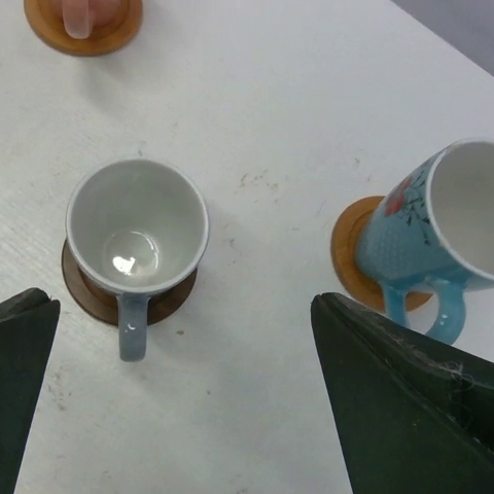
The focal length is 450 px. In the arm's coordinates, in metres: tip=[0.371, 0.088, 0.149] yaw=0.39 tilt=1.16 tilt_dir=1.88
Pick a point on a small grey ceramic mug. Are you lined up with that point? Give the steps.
Small grey ceramic mug: pixel (138, 218)
Going straight down, the gripper lands at: (147, 338)
Offset right in the picture ~ -0.009 m
Offset up in the picture ~ 0.073 m
Picture right, in the arm's axes = (cos(yaw), sin(yaw)) = (cos(0.39), sin(0.39)) = (0.925, 0.380)
Picture up, in the arm's axes = (-sin(yaw), cos(yaw)) = (-0.380, 0.925)
Move = offset right * picture right + offset up * picture up = -0.009 * (0.925, 0.380) + 0.073 * (-0.380, 0.925) = (-0.036, 0.064) m
Target = tip + move = (0.371, 0.088) + (-0.036, 0.064) = (0.335, 0.152) m
Distance to move = sqrt((-0.036)**2 + 0.064**2) = 0.073 m
Lined up (within 0.02 m)? 0.073 >= 0.02, so no
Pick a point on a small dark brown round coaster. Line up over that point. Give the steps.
Small dark brown round coaster: pixel (96, 301)
Going straight down, the gripper lands at: (147, 338)
Offset right in the picture ~ -0.034 m
Offset up in the picture ~ 0.024 m
Picture right, in the arm's axes = (cos(yaw), sin(yaw)) = (cos(0.39), sin(0.39)) = (0.925, 0.380)
Picture up, in the arm's axes = (-sin(yaw), cos(yaw)) = (-0.380, 0.925)
Move = offset right * picture right + offset up * picture up = -0.034 * (0.925, 0.380) + 0.024 * (-0.380, 0.925) = (-0.041, 0.009) m
Target = tip + move = (0.371, 0.088) + (-0.041, 0.009) = (0.330, 0.097) m
Distance to move = sqrt((-0.041)**2 + 0.009**2) = 0.042 m
Lined up before moving (within 0.02 m)? 0.042 >= 0.02, so no
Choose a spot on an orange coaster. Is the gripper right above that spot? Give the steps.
Orange coaster: pixel (362, 287)
Going straight down, the gripper lands at: (147, 338)
Offset right in the picture ~ 0.155 m
Offset up in the picture ~ 0.038 m
Picture right, in the arm's axes = (cos(yaw), sin(yaw)) = (cos(0.39), sin(0.39)) = (0.925, 0.380)
Picture up, in the arm's axes = (-sin(yaw), cos(yaw)) = (-0.380, 0.925)
Move = offset right * picture right + offset up * picture up = 0.155 * (0.925, 0.380) + 0.038 * (-0.380, 0.925) = (0.129, 0.094) m
Target = tip + move = (0.371, 0.088) + (0.129, 0.094) = (0.500, 0.182) m
Distance to move = sqrt(0.129**2 + 0.094**2) = 0.160 m
Lined up (within 0.02 m)? 0.160 >= 0.02, so no
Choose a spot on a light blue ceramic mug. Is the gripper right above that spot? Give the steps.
Light blue ceramic mug: pixel (462, 231)
Going straight down, the gripper lands at: (147, 338)
Offset right in the picture ~ 0.199 m
Offset up in the picture ~ 0.066 m
Picture right, in the arm's axes = (cos(yaw), sin(yaw)) = (cos(0.39), sin(0.39)) = (0.925, 0.380)
Picture up, in the arm's axes = (-sin(yaw), cos(yaw)) = (-0.380, 0.925)
Move = offset right * picture right + offset up * picture up = 0.199 * (0.925, 0.380) + 0.066 * (-0.380, 0.925) = (0.159, 0.137) m
Target = tip + move = (0.371, 0.088) + (0.159, 0.137) = (0.530, 0.225) m
Distance to move = sqrt(0.159**2 + 0.137**2) = 0.210 m
Lined up (within 0.02 m)? 0.210 >= 0.02, so no
